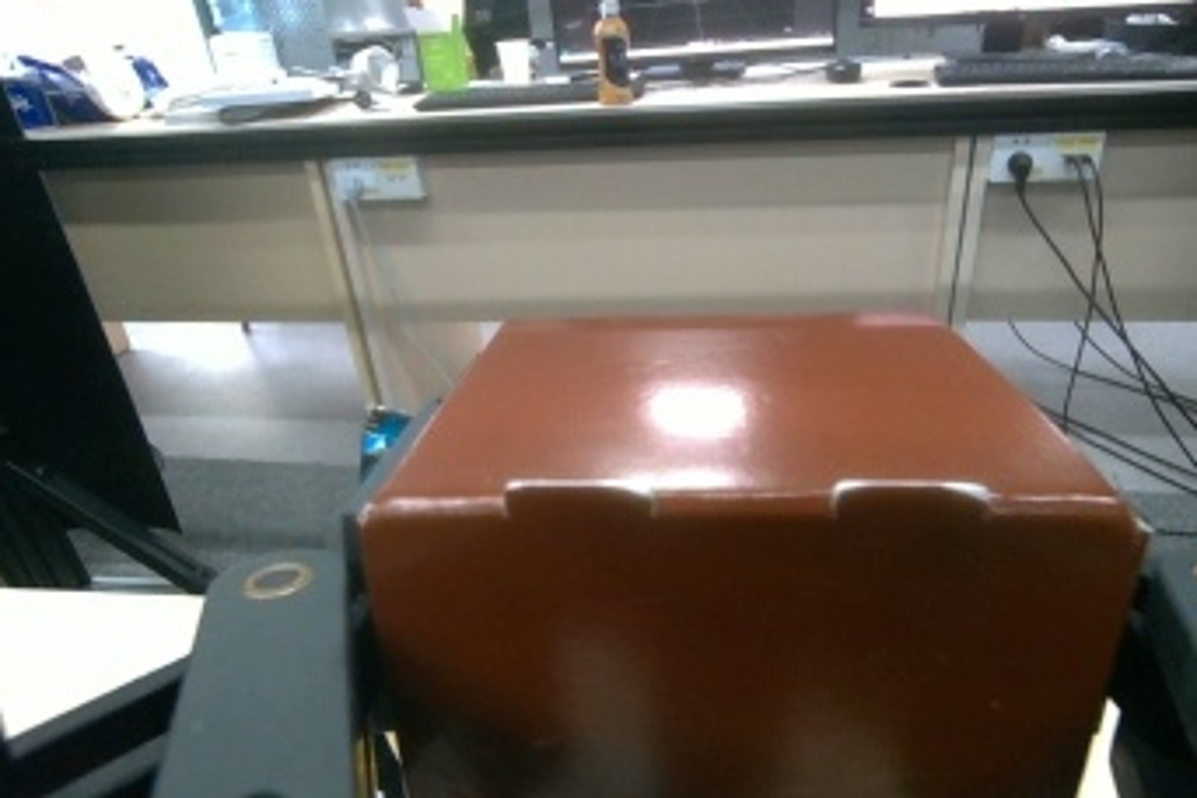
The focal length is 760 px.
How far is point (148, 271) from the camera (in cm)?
155.0
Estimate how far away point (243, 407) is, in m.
1.936
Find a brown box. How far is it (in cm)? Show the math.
Location: (754, 540)
Opposite edges: (362, 558), (1139, 558)
Apparent span = 1139 - 362 = 777 px
Physical span ~ 6.9 cm
Depth = focal length * physical span / apparent span = 760 * 6.9 / 777 = 6.7 cm
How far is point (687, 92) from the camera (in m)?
1.404
